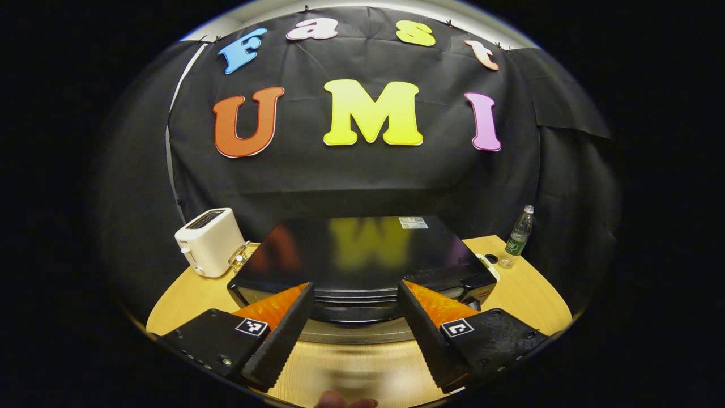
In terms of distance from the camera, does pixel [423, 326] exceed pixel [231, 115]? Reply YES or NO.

NO

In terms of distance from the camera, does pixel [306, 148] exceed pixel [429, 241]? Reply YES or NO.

YES

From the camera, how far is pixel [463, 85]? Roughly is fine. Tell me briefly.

Around 45 cm.

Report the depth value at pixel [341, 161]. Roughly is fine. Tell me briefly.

Looks like 55 cm.

